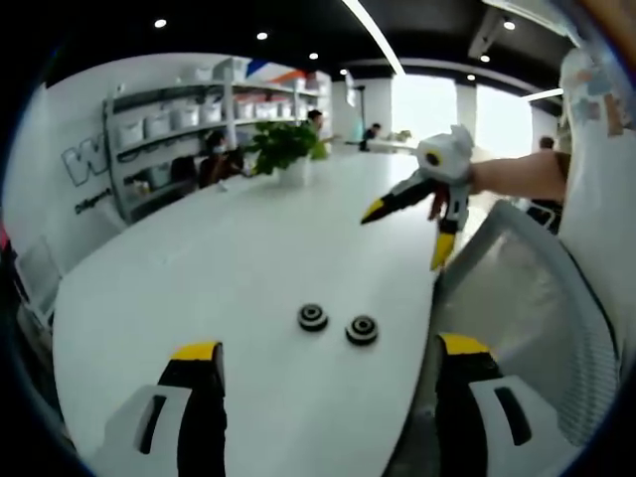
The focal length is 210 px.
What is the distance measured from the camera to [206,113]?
5.615 ft

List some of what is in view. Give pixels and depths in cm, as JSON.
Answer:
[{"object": "wheels", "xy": [312, 317], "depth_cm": 27.4}]

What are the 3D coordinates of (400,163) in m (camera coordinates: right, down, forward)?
(0.550, -0.580, 1.376)

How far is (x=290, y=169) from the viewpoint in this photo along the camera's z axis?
2.872 ft

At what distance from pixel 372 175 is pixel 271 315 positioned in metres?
0.92

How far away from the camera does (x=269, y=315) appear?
11.94 inches

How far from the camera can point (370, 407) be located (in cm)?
17.7

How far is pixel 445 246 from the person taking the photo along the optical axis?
0.24 m

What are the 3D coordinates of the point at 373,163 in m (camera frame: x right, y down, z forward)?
(0.333, -0.553, 1.352)

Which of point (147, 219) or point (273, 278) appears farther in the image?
point (147, 219)

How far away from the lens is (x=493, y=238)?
0.803 feet

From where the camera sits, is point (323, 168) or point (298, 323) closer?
point (298, 323)

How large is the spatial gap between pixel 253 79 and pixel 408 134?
323.2 centimetres

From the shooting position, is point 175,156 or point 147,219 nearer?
point 147,219

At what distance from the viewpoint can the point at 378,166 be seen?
4.088 ft

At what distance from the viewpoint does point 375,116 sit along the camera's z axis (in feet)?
15.15

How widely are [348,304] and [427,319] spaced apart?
0.417 feet

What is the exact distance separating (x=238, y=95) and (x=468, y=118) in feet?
16.33
